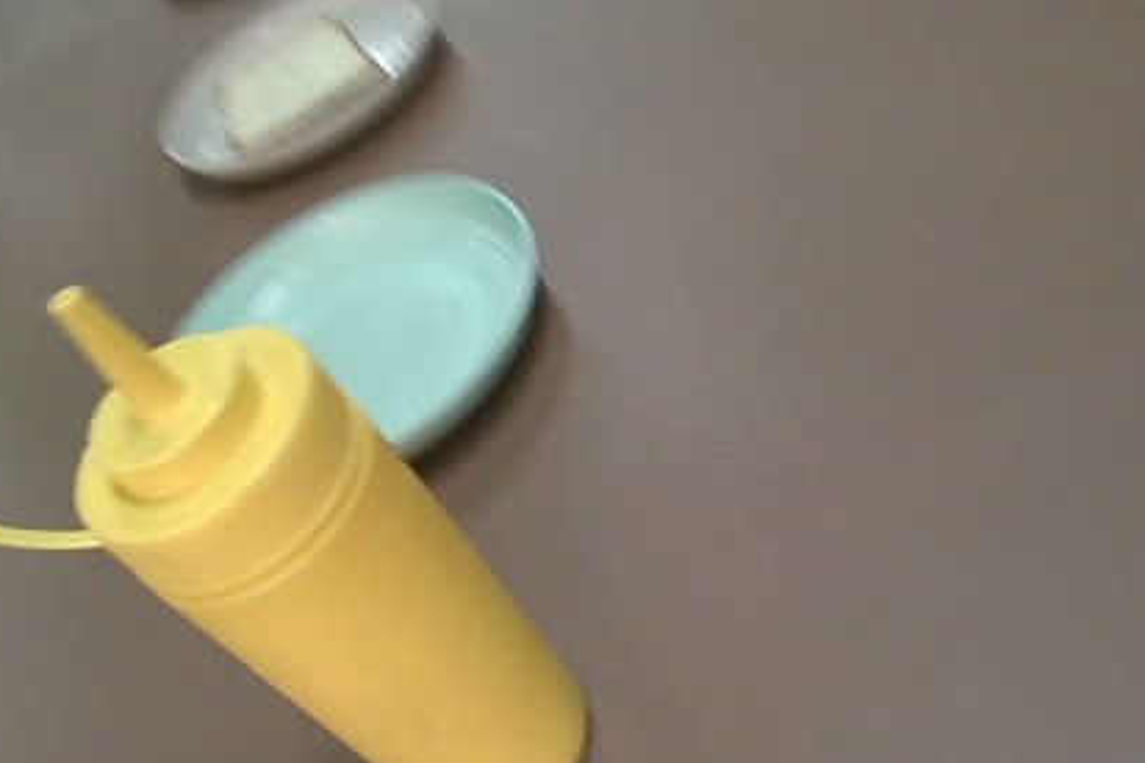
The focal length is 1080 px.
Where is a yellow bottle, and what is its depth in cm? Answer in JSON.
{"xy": [242, 486], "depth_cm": 20.6}
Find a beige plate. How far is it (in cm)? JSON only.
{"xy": [383, 4], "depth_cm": 72.5}
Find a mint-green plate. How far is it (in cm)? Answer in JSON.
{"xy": [403, 278], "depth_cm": 52.4}
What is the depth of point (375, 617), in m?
0.245
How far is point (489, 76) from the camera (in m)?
0.631
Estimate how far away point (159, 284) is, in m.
0.635
